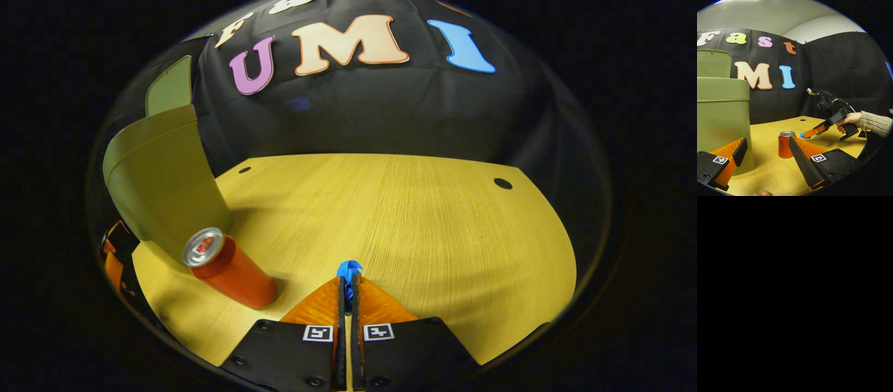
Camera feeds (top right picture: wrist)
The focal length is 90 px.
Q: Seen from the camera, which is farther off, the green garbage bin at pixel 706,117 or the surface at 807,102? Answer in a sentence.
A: Out of the green garbage bin at pixel 706,117 and the surface at 807,102, the one further from the camera is the surface at 807,102.
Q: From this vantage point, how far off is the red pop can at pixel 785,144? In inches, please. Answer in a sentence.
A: The picture puts the red pop can at pixel 785,144 at a depth of 8.6 inches.
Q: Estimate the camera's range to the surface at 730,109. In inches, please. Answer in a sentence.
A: The distance between the lens and the surface at 730,109 is 4.3 inches.
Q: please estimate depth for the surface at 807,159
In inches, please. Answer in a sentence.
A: From where the picture was taken, the surface at 807,159 is about 2.8 inches away.
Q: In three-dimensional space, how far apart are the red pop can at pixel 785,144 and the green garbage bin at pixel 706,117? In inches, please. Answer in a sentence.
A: Between the red pop can at pixel 785,144 and the green garbage bin at pixel 706,117, the distance is 8.5 inches.
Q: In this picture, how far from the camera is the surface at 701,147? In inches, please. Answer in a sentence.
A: The surface at 701,147 appears at a camera distance of 2.3 inches.
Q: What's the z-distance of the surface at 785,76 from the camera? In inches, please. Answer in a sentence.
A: The camera is separated from the surface at 785,76 by 35.2 inches.
